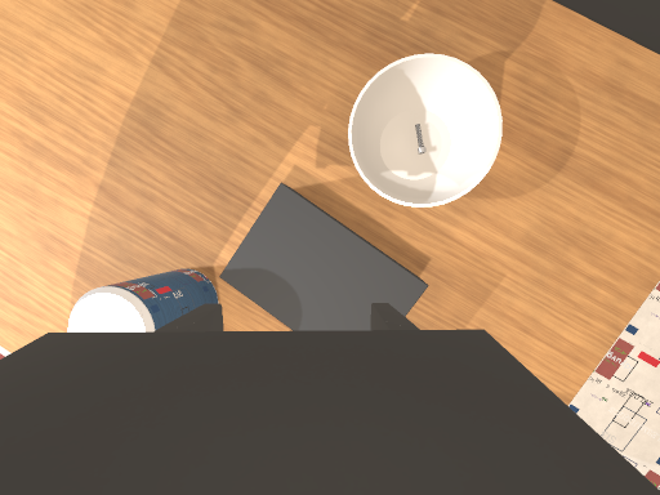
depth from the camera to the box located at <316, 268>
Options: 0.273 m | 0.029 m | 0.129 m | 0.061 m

0.273 m

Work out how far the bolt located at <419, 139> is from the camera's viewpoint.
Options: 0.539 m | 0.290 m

0.290 m

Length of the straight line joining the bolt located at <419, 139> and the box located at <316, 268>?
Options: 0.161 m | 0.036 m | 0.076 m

0.161 m

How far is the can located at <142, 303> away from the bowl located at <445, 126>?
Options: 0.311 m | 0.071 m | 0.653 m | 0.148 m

0.311 m

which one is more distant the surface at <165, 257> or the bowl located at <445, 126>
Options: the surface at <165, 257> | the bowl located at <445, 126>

the surface at <165, 257>

